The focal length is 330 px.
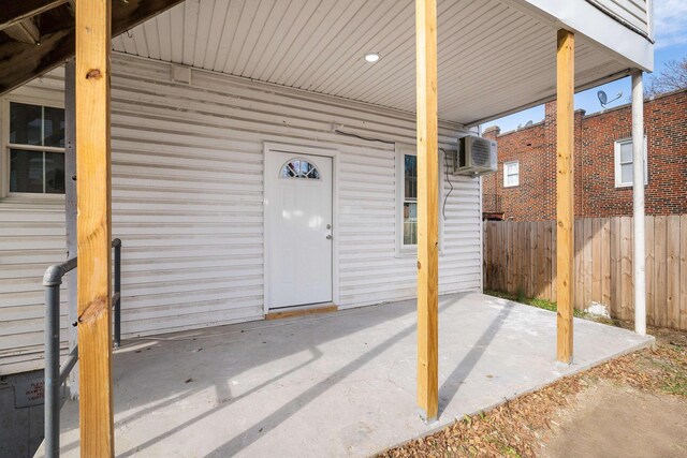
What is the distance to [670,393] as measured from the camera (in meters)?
2.57

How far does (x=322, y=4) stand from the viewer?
2682 mm

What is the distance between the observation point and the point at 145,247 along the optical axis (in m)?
3.45

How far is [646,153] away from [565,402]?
10.2 metres

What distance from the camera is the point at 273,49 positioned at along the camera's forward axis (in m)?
3.30

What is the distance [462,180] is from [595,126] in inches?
336

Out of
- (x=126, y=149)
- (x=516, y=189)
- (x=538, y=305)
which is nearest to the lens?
(x=126, y=149)

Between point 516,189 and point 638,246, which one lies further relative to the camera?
point 516,189

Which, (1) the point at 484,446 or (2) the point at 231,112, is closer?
(1) the point at 484,446

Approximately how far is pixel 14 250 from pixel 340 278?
337 cm

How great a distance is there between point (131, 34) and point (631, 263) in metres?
6.40

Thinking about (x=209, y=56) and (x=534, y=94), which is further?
(x=534, y=94)

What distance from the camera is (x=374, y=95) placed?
4.56 m

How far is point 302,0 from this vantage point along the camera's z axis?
2.62 metres

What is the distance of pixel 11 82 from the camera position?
2.19 m

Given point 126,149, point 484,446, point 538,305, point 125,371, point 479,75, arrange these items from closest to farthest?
point 484,446 → point 125,371 → point 126,149 → point 479,75 → point 538,305

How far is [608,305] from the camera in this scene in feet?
15.6

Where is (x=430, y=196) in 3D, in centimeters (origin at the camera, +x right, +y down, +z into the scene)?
(53, -19, 198)

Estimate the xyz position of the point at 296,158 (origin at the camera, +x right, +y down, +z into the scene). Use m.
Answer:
(-0.61, -0.93, 4.31)

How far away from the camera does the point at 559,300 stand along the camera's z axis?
2.86 metres

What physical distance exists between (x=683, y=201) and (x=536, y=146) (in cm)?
486

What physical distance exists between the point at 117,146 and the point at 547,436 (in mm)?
4321

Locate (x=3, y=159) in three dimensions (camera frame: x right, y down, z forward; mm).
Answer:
(-2965, -609, 2873)
